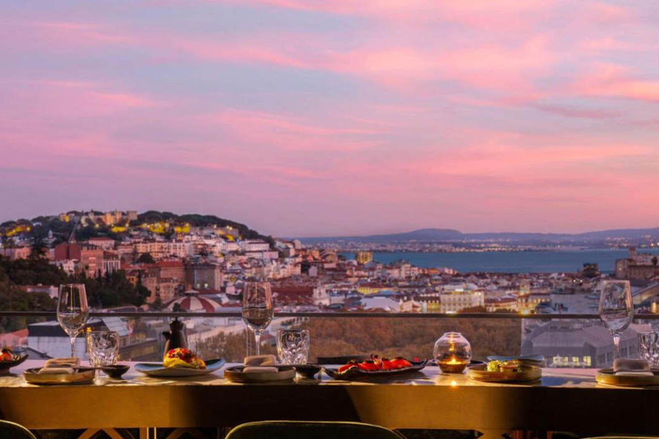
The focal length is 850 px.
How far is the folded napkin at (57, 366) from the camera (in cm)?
231.4
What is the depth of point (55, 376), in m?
2.229
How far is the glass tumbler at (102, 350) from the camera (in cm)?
239.3
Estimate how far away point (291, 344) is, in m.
2.363
